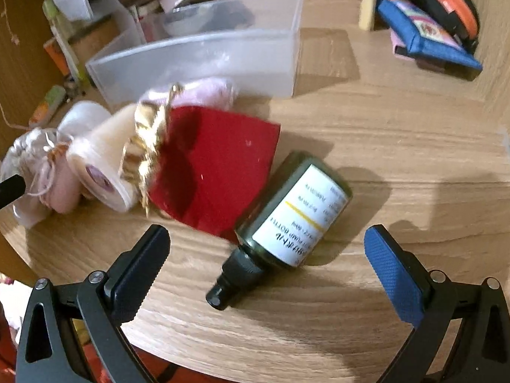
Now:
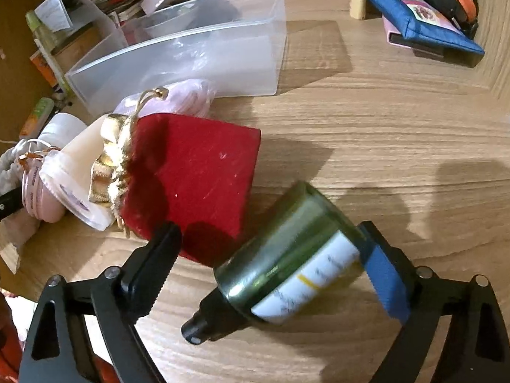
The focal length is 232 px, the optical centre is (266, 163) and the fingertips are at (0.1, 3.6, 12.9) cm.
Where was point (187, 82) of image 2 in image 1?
[212, 80]
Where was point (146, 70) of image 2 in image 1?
[168, 65]
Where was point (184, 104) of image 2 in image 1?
[212, 99]
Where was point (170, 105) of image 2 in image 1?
[198, 98]
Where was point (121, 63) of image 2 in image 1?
[146, 57]
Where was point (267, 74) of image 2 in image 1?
[284, 78]
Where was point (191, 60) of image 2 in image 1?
[212, 59]
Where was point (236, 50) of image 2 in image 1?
[258, 55]
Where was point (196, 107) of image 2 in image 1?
[221, 102]
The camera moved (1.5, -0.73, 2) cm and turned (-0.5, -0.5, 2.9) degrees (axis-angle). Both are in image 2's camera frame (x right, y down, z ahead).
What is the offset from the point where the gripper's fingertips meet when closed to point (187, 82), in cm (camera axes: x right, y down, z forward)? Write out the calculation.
Match in image 1: (212, 80)
Lens distortion: too large to triangulate
Depth by eye ~ 18.0 cm
Right of the camera ~ -6.7 cm
Down from the camera ~ -6.8 cm
Offset = (right, down, depth) - fingertips = (-6.7, -6.8, 18.0) - (0.1, 3.6, 12.9) = (-6.8, -10.4, 5.1) cm
Between the fingers? no
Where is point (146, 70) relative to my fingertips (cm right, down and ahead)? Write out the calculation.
Match in image 1: (168, 65)
Lens distortion: too large to triangulate
Depth by eye ~ 18.8 cm
Right of the camera ~ -11.5 cm
Down from the camera ~ -8.9 cm
Offset = (right, down, depth) - fingertips = (-11.5, -8.9, 18.8) - (0.1, 3.6, 12.9) = (-11.6, -12.5, 5.9) cm
Between the fingers? no
